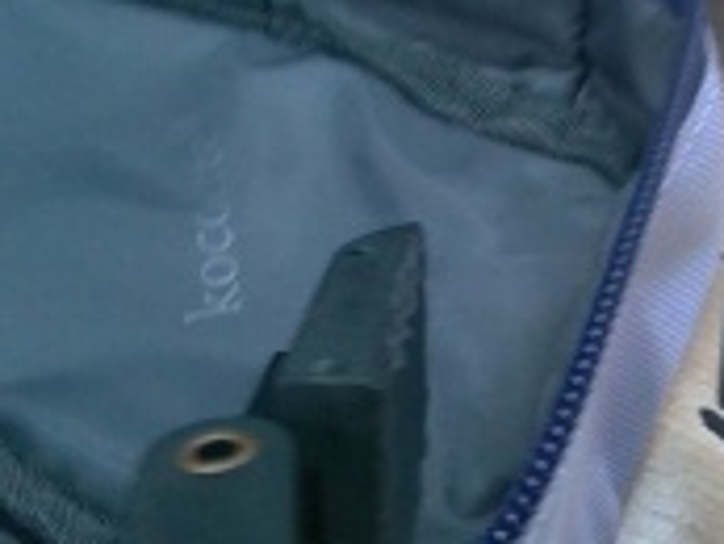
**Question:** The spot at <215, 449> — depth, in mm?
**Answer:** The spot at <215, 449> sits about 74 millimetres away.

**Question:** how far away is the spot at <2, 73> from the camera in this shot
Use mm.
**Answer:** About 188 millimetres.

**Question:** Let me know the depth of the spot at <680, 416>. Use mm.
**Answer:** Roughly 119 millimetres.

